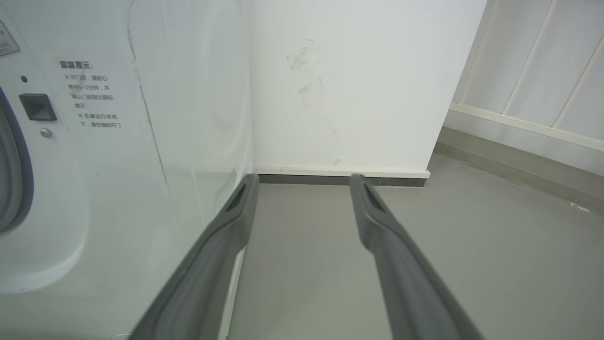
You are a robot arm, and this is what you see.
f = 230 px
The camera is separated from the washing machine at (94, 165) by 19 centimetres.
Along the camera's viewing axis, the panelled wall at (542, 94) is 110 centimetres out.
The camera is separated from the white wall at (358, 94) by 80 centimetres.
